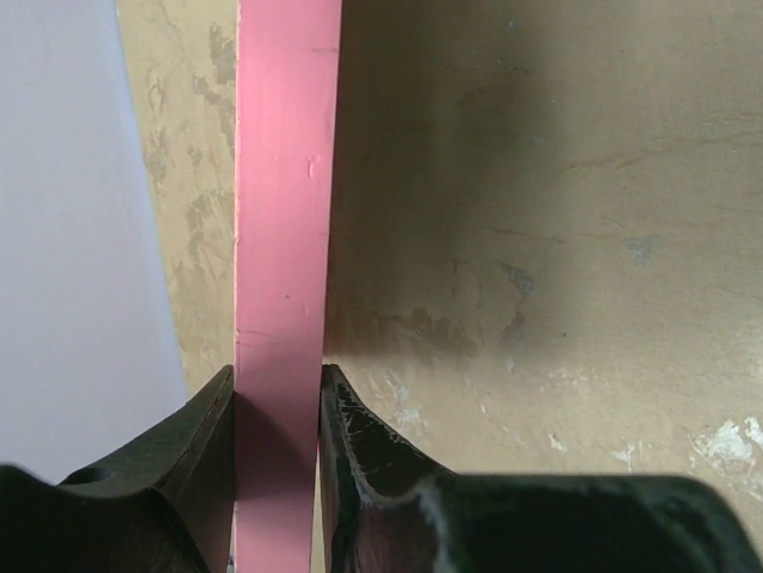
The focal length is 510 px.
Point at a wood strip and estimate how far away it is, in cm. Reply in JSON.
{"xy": [289, 30], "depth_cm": 9.6}
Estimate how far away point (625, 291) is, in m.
0.28
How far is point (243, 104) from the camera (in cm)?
9.9
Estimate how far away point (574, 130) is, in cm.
28.9
